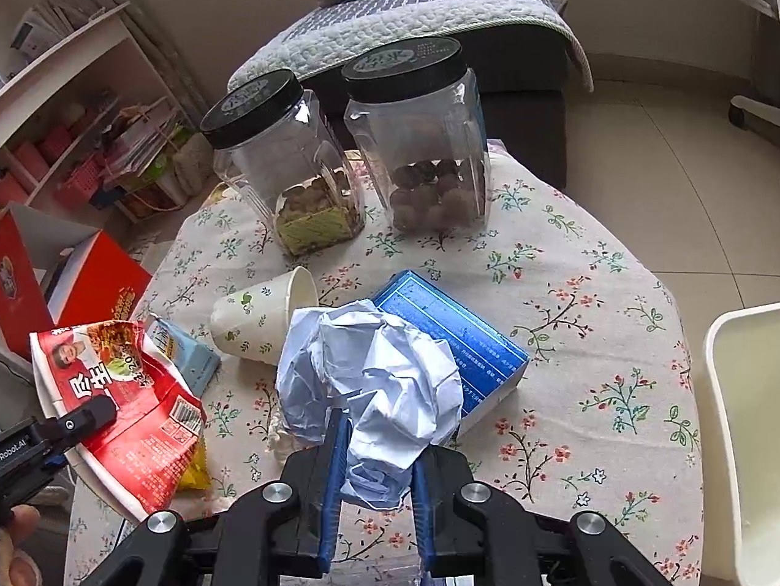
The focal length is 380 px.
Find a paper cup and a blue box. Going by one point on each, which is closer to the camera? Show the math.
Paper cup: at (262, 314), depth ≈ 28.0 cm
Blue box: at (470, 326), depth ≈ 23.1 cm
Comparison: 23.1 < 28.0
Closer to the camera: blue box
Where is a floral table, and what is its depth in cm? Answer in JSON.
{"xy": [593, 357], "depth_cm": 23.2}
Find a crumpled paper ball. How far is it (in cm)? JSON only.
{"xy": [372, 388], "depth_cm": 11.2}
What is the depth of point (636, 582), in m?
0.045
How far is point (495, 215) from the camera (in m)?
0.320
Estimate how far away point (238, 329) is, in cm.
28.6
